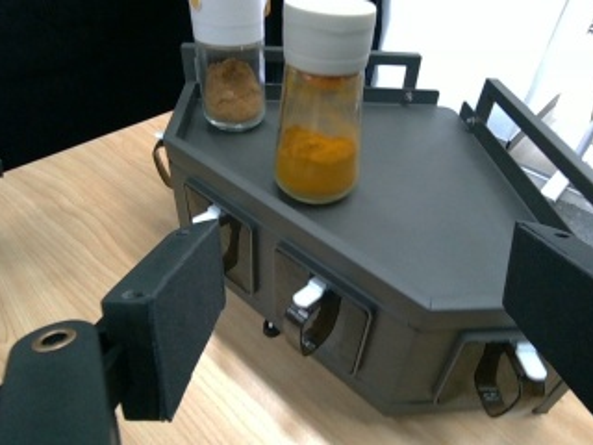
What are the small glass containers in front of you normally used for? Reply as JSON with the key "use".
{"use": "storing spices"}
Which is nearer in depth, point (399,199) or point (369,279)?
point (369,279)
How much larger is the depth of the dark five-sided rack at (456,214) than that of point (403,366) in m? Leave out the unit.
0.053
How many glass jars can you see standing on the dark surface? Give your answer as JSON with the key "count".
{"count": 2}
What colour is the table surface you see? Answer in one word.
Beige
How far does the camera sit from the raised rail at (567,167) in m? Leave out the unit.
0.255
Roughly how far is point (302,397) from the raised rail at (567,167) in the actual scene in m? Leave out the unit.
0.253
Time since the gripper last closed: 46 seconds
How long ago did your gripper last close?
46 seconds ago
